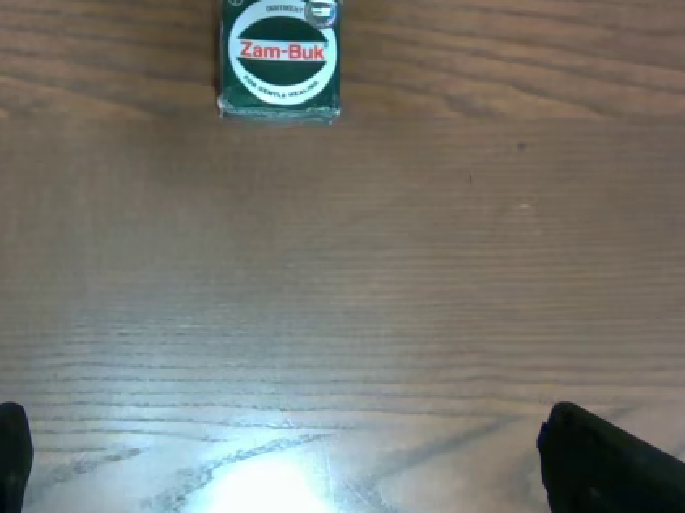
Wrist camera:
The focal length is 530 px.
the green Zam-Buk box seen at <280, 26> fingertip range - 22.8 cm
